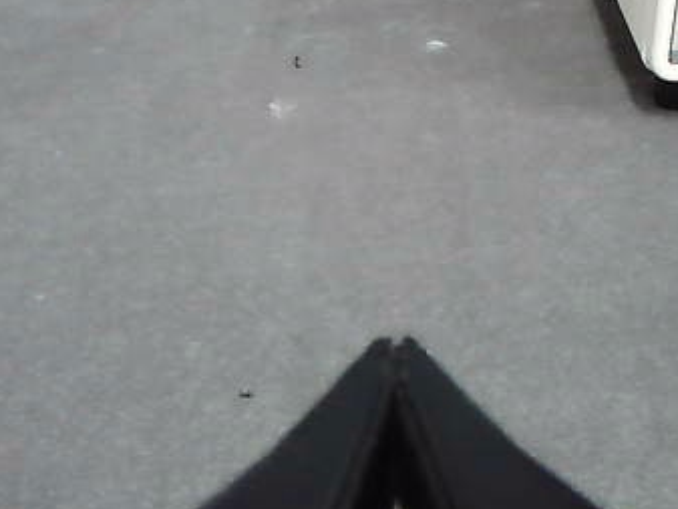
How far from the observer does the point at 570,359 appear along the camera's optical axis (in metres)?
0.29

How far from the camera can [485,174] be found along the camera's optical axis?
38.5cm

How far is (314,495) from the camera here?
8.9 cm

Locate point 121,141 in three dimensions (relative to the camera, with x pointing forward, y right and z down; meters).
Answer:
(0.432, -0.102, -0.053)

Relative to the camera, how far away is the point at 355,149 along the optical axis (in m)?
0.41

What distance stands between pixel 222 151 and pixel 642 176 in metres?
0.18

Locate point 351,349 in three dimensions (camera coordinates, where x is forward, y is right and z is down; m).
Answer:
(0.308, 0.004, 0.031)

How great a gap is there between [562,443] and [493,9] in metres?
0.33

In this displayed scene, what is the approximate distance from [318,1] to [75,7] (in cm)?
15.3

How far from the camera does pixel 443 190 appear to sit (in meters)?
0.38

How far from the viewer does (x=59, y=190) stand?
402 mm

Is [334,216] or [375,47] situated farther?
[375,47]

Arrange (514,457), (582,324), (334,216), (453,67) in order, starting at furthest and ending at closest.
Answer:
(453,67)
(334,216)
(582,324)
(514,457)

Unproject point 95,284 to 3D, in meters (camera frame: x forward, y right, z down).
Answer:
(0.348, -0.090, 0.011)

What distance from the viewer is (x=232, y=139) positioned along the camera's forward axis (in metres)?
0.43

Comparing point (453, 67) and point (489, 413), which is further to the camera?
point (453, 67)

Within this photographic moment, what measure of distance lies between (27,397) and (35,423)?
13 millimetres

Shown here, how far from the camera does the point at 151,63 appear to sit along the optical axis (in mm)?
498

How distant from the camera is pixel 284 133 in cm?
42.6

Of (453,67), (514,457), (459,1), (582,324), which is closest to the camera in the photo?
(514,457)

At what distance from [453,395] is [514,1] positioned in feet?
1.51

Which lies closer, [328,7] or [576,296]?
[576,296]

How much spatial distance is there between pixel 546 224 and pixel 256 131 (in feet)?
0.49
